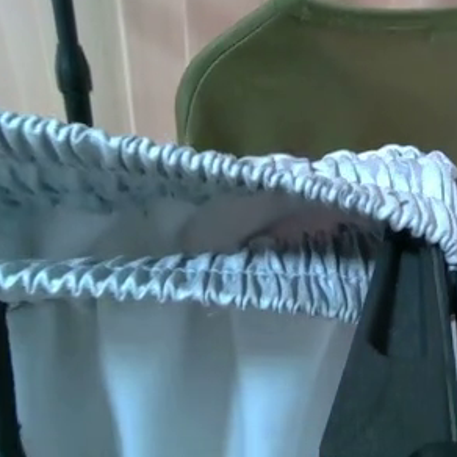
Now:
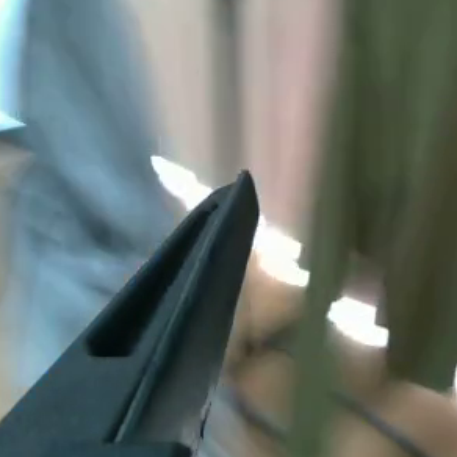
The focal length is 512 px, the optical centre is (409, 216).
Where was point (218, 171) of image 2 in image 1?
hidden
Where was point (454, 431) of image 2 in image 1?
out of view
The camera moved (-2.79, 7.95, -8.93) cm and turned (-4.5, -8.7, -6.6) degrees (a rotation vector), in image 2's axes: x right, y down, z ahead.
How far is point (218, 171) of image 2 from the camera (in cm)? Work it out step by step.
In image 1: hidden, so can't triangulate
Estimated depth: about 113.1 cm
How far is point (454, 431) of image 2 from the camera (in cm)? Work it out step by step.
In image 1: out of view, so can't triangulate
Estimated depth: about 94.4 cm
